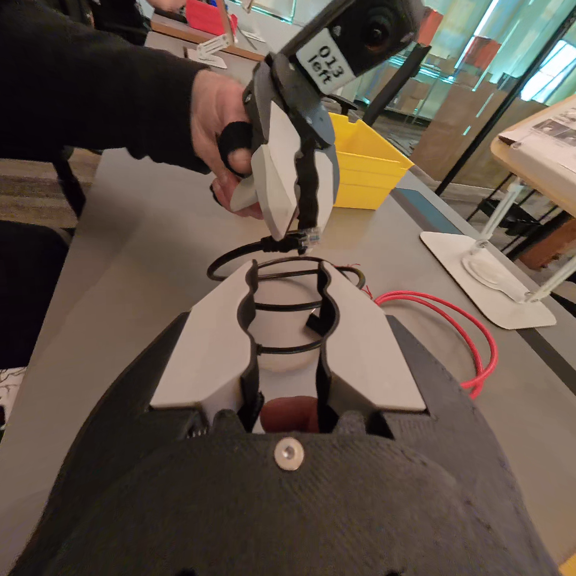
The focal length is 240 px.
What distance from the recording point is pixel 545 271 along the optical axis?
7.192ft

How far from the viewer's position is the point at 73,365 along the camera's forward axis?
19.0cm

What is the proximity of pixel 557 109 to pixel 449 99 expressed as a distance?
3.400 m

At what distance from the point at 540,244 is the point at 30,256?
3001mm

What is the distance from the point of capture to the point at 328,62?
7.08 inches

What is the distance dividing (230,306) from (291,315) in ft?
0.604

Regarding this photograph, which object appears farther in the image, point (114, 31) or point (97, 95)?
point (114, 31)

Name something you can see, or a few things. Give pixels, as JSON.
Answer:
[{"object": "small dark block", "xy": [314, 321]}]

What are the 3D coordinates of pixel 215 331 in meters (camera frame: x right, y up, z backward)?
(-0.025, -0.015, -0.084)

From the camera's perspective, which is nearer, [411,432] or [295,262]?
[411,432]

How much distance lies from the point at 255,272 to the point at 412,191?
0.657m

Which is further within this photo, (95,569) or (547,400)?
(547,400)

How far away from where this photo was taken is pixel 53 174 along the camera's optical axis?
1373mm

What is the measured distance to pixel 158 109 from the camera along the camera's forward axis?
0.211 meters

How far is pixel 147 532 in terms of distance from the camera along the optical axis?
1.56 inches

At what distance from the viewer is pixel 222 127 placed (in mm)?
189

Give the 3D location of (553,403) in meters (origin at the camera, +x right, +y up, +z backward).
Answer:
(0.322, -0.140, -0.293)

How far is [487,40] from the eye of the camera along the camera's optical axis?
3.954 m
